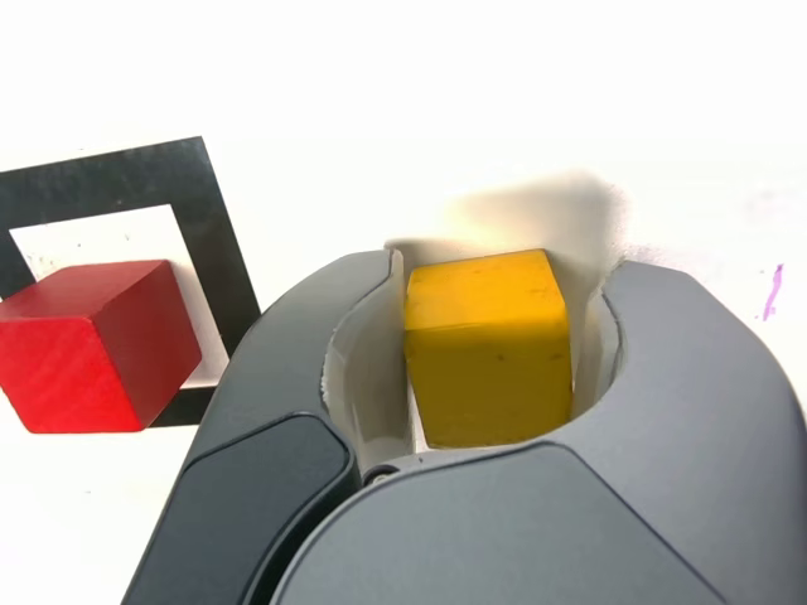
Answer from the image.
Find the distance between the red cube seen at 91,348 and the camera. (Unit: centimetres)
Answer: 13.2 cm.
